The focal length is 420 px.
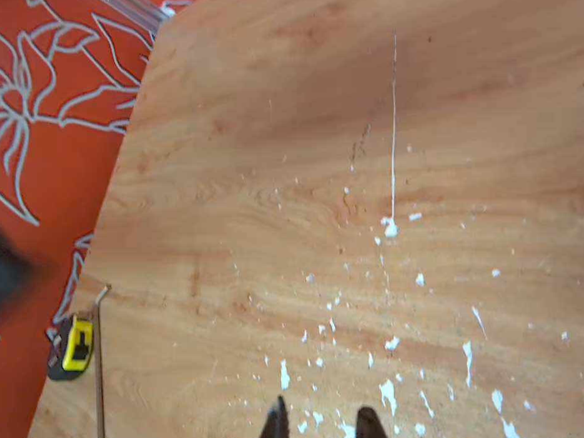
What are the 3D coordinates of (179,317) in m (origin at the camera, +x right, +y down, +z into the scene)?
(-0.120, 0.097, 0.472)

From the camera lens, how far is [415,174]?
30.8 centimetres

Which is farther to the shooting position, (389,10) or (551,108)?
(389,10)

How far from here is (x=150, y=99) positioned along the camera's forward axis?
0.711 meters

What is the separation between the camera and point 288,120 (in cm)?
43.5

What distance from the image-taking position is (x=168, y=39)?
0.736 meters

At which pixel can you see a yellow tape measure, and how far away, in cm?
[76,345], 57.6 cm

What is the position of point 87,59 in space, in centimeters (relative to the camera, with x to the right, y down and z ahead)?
(-35.5, -26.4, 74.9)

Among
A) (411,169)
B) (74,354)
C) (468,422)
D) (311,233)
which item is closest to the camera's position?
(468,422)

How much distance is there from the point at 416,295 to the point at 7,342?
25.79 inches

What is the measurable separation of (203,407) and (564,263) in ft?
1.058

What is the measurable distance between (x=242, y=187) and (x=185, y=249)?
0.105 m

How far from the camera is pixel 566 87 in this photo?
0.806 feet

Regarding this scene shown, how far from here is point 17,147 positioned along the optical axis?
68.1 cm

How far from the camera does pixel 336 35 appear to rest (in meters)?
0.417

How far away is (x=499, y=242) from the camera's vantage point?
0.252 metres

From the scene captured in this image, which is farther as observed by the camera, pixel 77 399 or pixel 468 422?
pixel 77 399

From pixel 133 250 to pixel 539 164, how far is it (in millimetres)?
508
